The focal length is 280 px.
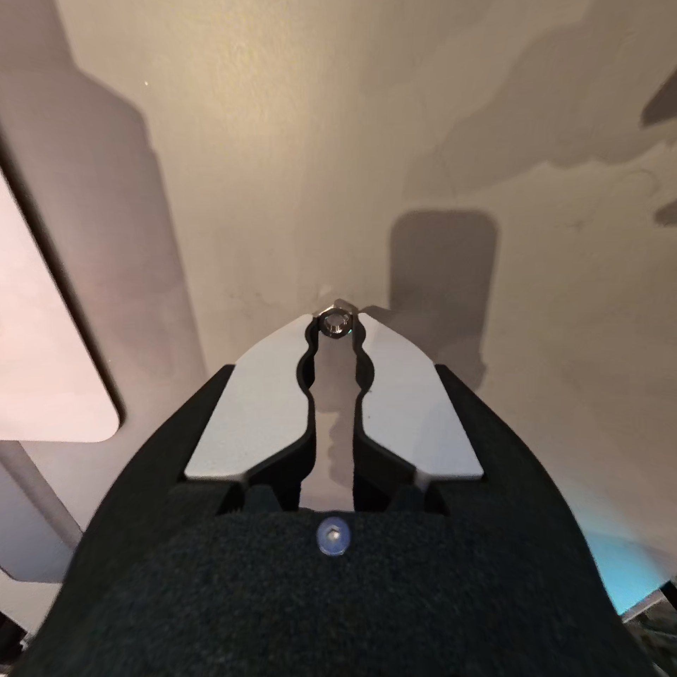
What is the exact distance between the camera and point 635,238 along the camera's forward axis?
0.13 m

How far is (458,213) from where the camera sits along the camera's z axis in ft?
0.41

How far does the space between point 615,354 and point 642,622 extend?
12.124ft

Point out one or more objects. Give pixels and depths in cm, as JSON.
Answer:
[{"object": "pale grey tabletop", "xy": [366, 146], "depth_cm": 11.5}, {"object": "small silver nut", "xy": [334, 325], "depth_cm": 14.2}]

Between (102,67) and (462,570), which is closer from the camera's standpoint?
(462,570)

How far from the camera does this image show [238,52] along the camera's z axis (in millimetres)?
102

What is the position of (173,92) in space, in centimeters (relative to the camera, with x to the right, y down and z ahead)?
(-6.3, -9.3, 10.8)

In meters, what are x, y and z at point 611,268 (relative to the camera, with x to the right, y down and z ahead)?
(0.131, -0.033, 0.136)

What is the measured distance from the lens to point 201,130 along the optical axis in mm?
113

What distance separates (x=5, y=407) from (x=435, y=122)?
294mm

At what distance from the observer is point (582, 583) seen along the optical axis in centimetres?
4.7

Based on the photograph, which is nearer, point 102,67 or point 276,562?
point 276,562

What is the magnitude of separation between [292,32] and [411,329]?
12.9 cm

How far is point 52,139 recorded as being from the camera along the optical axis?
0.380 ft

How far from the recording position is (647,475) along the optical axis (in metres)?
0.21

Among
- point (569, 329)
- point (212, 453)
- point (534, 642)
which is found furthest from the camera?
point (569, 329)

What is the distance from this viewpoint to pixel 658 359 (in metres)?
0.16
